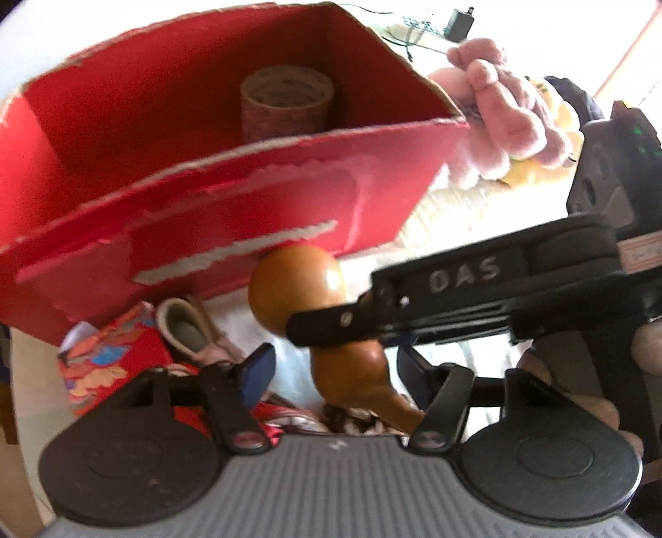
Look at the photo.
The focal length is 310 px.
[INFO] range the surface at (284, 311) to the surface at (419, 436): 0.102 m
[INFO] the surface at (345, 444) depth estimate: 0.060 m
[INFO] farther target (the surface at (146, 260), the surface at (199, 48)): The surface at (199, 48)
